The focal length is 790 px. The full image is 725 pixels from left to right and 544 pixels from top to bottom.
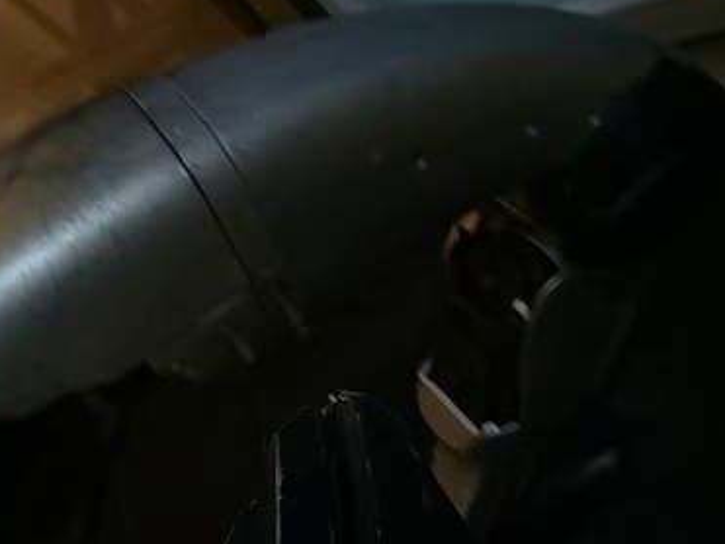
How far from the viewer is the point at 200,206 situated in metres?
0.213

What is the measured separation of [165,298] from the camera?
0.214 m

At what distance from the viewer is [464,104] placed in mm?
261

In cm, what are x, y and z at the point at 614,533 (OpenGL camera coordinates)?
(15.0, -15.8, -49.4)

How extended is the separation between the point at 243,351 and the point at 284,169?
57mm

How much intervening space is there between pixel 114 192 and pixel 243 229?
1.45 inches

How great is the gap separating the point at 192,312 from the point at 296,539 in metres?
0.152

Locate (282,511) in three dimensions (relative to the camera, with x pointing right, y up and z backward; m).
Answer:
(-0.008, -0.024, -0.078)

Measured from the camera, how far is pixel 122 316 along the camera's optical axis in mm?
210

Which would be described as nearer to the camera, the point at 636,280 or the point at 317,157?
the point at 317,157

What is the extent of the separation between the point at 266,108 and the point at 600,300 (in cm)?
22.7

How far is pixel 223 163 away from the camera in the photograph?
21.5cm

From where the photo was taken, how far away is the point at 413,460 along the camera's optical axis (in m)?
0.087

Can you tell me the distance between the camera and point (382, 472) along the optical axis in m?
0.083

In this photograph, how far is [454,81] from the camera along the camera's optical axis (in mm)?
258

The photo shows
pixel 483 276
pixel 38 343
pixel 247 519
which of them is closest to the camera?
pixel 247 519

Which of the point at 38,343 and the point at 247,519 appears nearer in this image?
the point at 247,519

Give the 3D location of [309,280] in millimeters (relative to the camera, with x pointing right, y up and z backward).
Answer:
(-16, -3, -240)

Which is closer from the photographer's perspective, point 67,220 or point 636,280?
point 67,220

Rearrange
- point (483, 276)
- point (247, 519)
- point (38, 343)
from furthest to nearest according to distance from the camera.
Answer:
point (483, 276) > point (38, 343) > point (247, 519)

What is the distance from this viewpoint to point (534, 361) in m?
0.385

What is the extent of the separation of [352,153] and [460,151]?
0.146 ft

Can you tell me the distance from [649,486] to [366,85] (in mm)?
359
